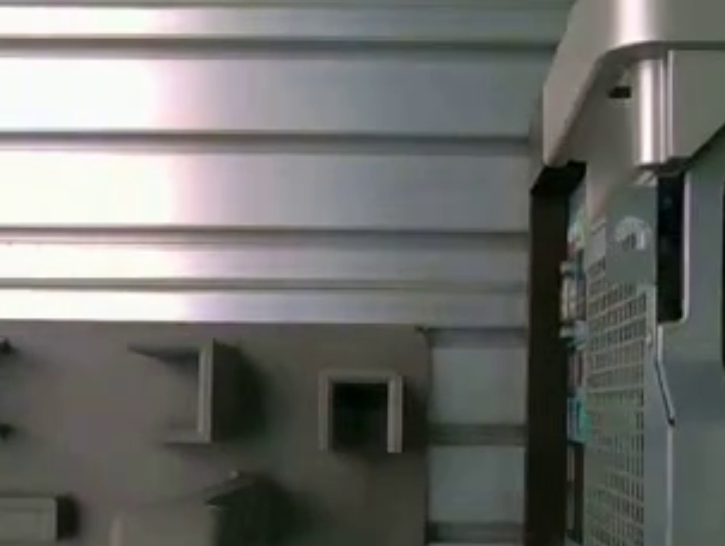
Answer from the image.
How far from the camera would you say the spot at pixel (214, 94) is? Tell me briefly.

From where the picture was taken, the spot at pixel (214, 94) is about 16.1 in away.

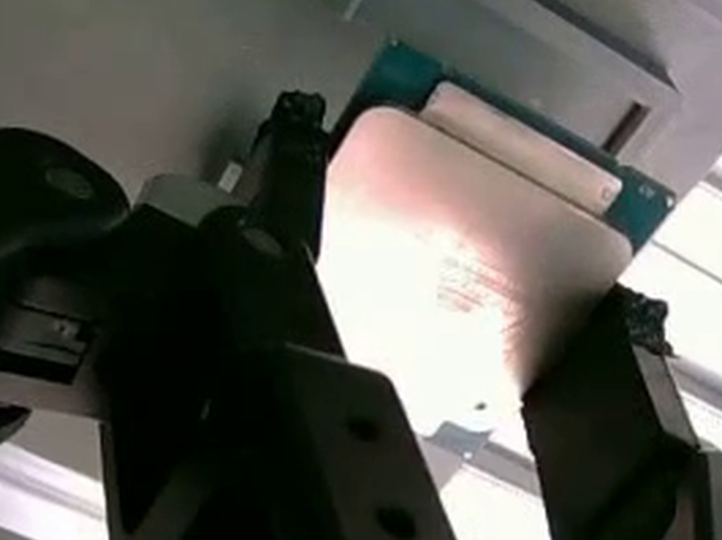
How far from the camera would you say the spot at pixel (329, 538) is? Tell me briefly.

From where the picture was taken, the spot at pixel (329, 538) is about 2.9 in away.

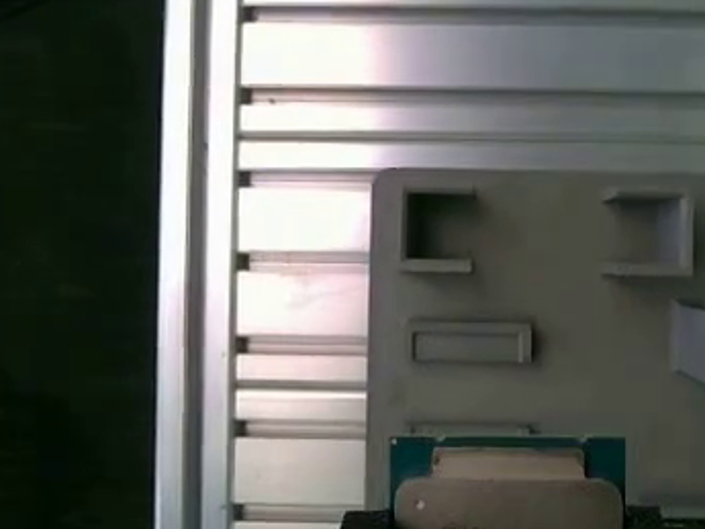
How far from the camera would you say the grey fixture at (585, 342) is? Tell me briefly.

From where the picture was taken, the grey fixture at (585, 342) is about 14.6 in away.

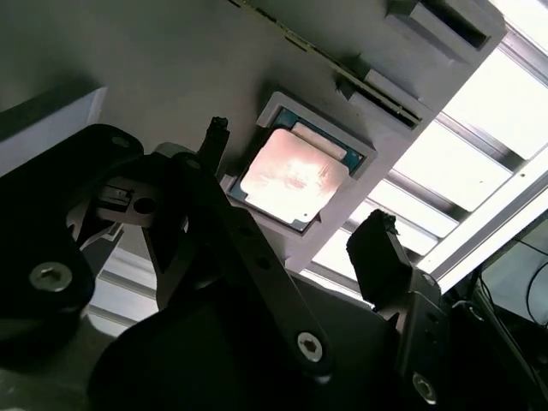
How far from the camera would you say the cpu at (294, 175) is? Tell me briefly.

From where the picture was taken, the cpu at (294, 175) is about 6.5 in away.

